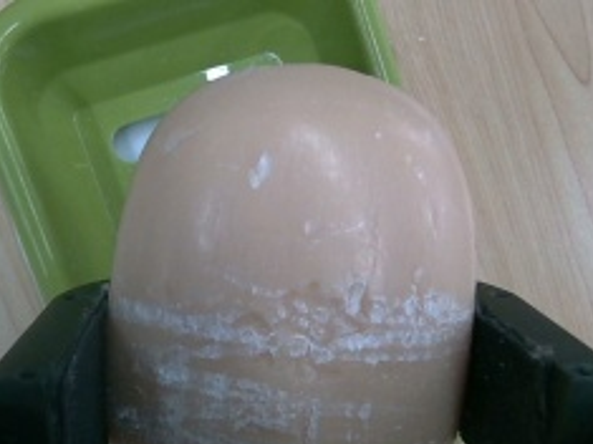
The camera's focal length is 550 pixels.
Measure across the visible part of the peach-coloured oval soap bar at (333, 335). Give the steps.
Physical size ≈ 5.4 cm
Endpoints: (109, 331), (467, 338)
Size in pixels = sqrt((467 - 109)^2 + (338 - 331)^2) = 358 px
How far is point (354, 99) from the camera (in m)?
0.076
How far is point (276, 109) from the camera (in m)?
0.074
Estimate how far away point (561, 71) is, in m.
0.169
